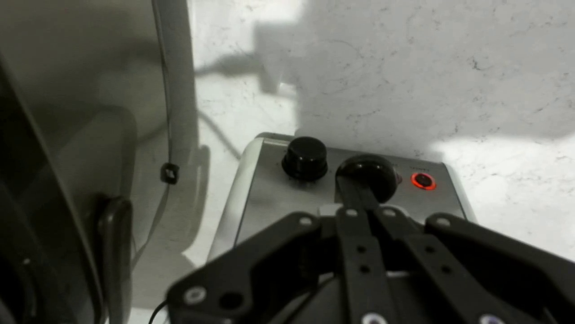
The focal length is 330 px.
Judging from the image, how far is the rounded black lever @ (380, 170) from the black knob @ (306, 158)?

Around 5.0 cm.

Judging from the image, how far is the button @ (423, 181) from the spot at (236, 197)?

Around 12.1 cm.

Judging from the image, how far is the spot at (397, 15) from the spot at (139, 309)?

Around 51.3 cm.

